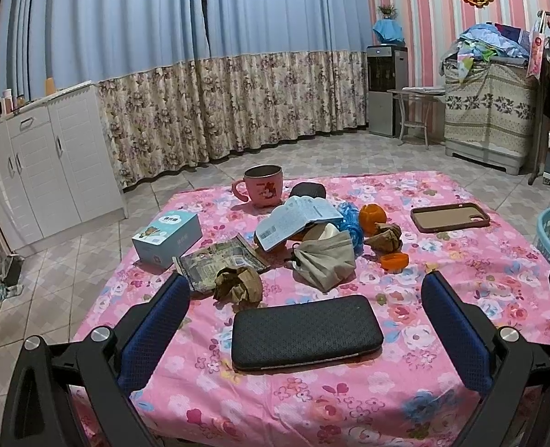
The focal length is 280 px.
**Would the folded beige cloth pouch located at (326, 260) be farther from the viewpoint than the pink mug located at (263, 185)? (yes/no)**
no

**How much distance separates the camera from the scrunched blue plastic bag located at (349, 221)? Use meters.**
0.432 m or so.

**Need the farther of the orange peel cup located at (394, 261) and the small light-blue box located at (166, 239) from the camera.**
The farther one is the small light-blue box.

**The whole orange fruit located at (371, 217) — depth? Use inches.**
Somewhere near 17.1 in.

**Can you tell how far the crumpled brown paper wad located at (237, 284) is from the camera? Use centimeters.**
About 34.4 cm.

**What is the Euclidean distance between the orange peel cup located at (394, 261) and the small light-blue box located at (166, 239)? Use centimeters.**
roughly 33.8 cm

